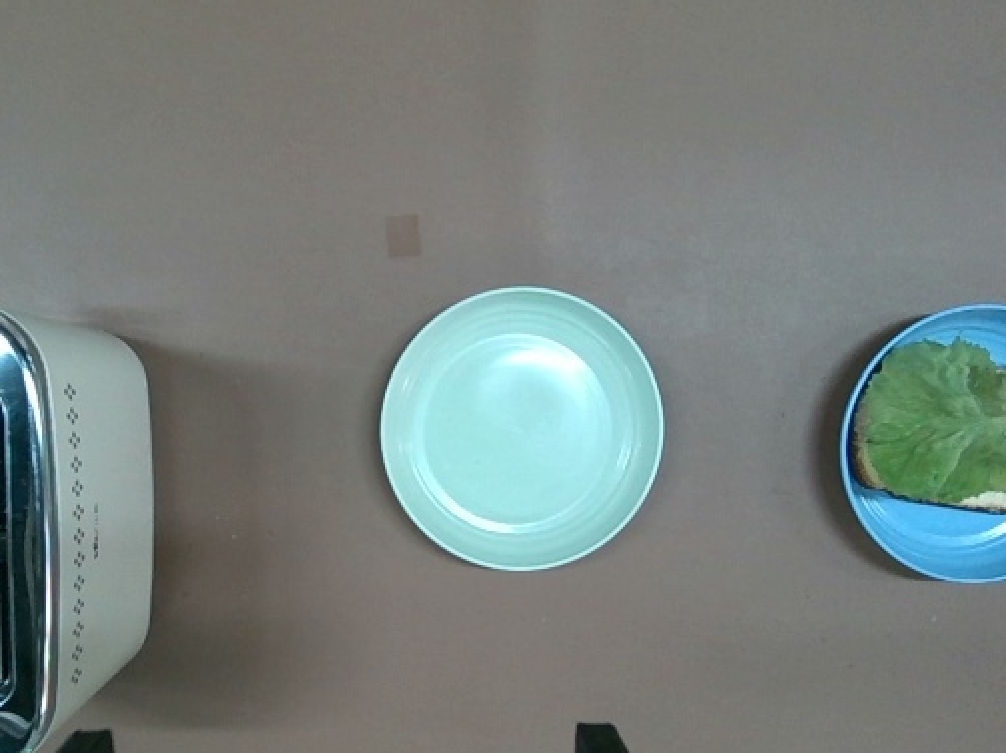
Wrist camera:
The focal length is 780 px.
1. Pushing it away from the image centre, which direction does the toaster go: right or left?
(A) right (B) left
B
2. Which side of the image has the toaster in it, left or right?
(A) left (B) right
A
